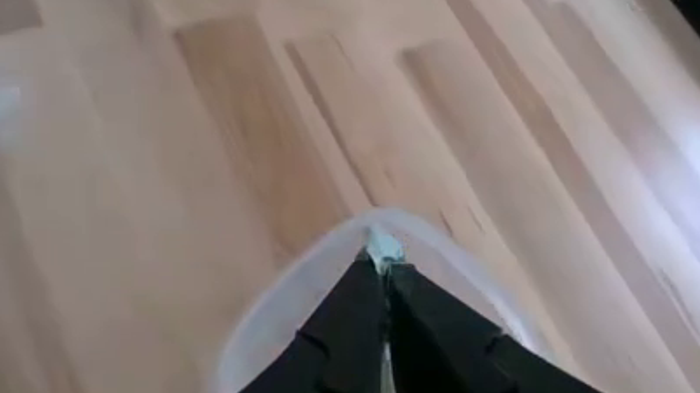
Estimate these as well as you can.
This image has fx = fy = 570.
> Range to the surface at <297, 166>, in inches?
9.0 in
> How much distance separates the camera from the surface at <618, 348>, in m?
0.240 m
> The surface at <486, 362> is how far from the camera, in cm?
6.7 cm
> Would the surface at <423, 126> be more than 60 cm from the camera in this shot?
nope
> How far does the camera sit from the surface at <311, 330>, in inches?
3.0 in
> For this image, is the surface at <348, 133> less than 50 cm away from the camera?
yep
